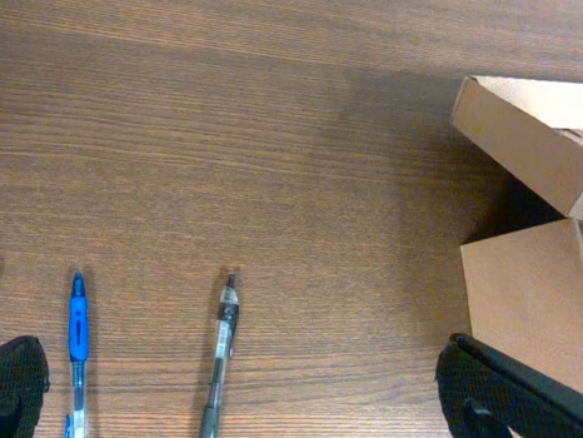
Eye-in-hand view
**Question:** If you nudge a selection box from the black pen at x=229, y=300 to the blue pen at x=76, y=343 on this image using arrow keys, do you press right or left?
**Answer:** left

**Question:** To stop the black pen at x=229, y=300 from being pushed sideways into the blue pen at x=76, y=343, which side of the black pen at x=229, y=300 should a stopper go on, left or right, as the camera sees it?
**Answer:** left

